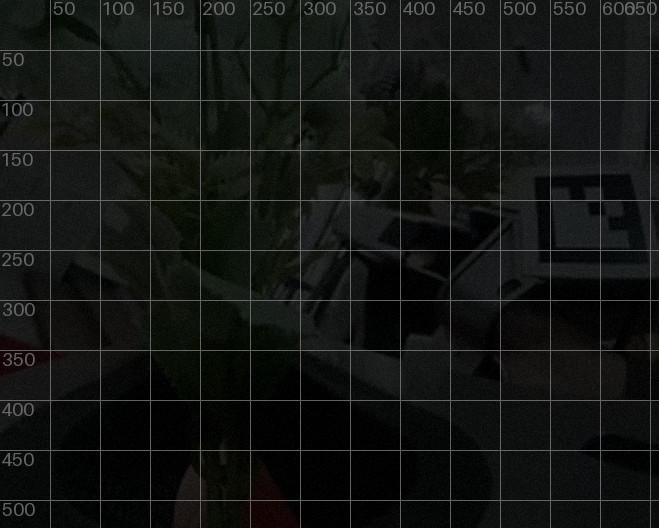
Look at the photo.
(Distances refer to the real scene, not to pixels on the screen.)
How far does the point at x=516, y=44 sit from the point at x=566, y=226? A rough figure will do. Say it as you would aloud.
Five hundred twenty-seven centimetres.
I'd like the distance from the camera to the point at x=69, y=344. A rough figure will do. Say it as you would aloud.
One hundred seventy-two centimetres.
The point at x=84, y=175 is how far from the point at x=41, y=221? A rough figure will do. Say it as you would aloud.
Forty-five centimetres.
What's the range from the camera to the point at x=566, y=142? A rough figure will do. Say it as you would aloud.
Five hundred thirteen centimetres.
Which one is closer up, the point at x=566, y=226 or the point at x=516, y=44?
The point at x=566, y=226.
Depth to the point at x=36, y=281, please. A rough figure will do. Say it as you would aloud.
Two hundred nine centimetres.
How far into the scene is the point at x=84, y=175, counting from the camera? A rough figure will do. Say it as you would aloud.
Two hundred twenty-seven centimetres.
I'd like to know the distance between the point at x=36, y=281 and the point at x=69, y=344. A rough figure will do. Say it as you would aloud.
Seventy-five centimetres.
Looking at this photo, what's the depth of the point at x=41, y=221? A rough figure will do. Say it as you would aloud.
Two hundred thirteen centimetres.
